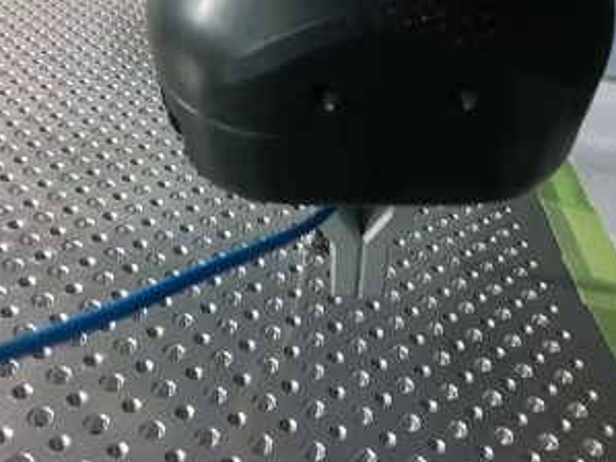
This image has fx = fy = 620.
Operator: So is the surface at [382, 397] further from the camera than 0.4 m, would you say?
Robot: No
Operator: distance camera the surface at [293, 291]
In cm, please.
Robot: Estimated at 31.1 cm.
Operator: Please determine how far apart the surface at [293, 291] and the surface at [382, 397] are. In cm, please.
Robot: approx 7.3 cm
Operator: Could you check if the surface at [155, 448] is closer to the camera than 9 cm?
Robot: No
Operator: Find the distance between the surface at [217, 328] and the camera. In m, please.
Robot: The depth is 0.281 m.
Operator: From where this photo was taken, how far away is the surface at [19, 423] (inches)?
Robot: Depth: 8.7 in.
